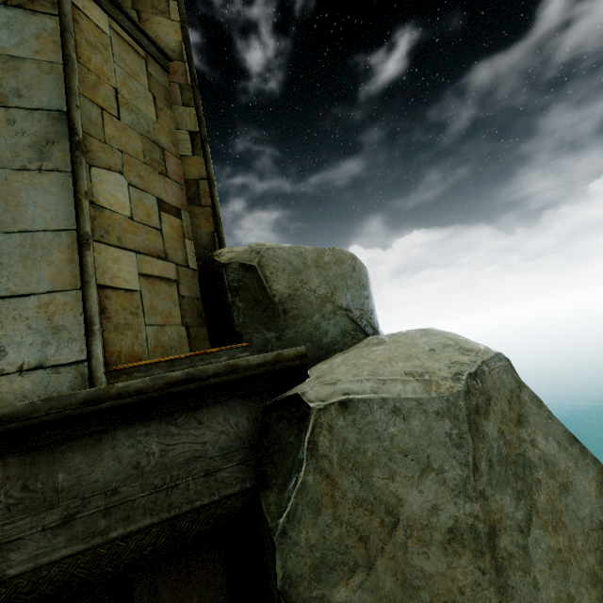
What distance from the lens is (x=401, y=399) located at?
2.27 metres

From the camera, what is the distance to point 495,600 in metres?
2.04

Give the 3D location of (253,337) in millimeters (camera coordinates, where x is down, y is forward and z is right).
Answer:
(408, 3393, -535)

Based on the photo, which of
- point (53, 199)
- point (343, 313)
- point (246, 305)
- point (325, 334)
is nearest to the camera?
point (53, 199)

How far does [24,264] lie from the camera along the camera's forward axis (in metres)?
2.36

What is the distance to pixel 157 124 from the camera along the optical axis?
412cm

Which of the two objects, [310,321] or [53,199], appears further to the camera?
[310,321]

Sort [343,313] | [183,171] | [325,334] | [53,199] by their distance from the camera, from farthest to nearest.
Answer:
[183,171] > [343,313] > [325,334] > [53,199]

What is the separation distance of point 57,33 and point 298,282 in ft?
11.1

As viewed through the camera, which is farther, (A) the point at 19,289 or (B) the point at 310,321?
(B) the point at 310,321

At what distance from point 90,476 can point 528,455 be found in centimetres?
346

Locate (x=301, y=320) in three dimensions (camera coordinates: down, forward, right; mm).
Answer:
(228, 3557, -6)

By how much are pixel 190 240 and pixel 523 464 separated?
4323 millimetres

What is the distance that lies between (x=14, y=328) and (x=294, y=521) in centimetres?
244

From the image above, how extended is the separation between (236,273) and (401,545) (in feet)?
9.15

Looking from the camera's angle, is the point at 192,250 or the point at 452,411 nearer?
the point at 452,411

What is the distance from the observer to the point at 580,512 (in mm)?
2562

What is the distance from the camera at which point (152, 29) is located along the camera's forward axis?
187 inches

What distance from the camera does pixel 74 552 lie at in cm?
184

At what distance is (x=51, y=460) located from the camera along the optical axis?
2.07 meters

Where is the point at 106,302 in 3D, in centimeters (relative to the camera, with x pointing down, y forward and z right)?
(1, 278, -179)

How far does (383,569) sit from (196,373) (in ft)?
6.12

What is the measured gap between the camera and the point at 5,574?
68.2 inches
